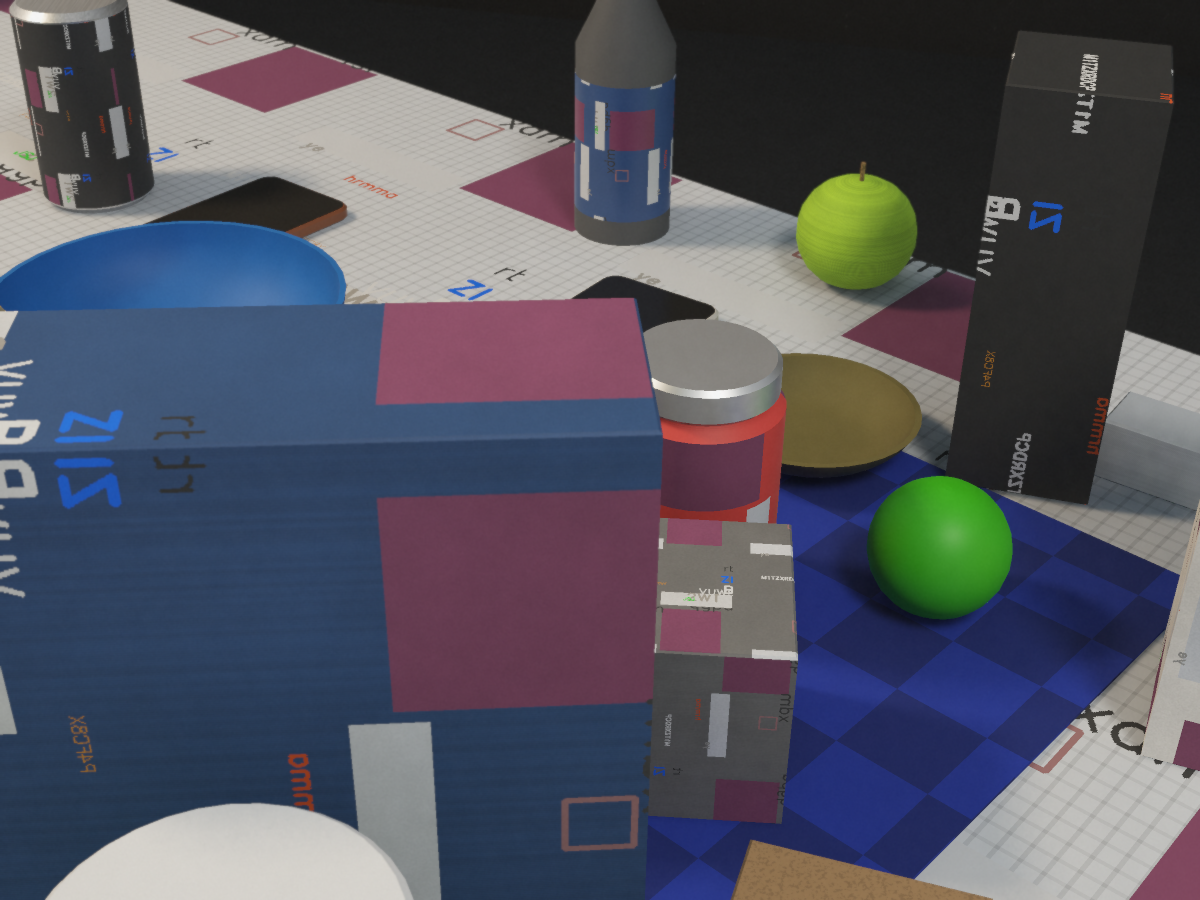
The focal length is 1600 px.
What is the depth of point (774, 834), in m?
0.543
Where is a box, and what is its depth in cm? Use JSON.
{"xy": [1059, 260], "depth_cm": 65.6}
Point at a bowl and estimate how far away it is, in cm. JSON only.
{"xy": [842, 416], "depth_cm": 76.6}
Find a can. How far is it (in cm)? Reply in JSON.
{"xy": [84, 102], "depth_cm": 92.5}
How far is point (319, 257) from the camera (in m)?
0.817
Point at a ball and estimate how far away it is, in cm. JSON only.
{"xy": [939, 547], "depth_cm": 60.7}
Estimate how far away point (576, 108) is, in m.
0.912
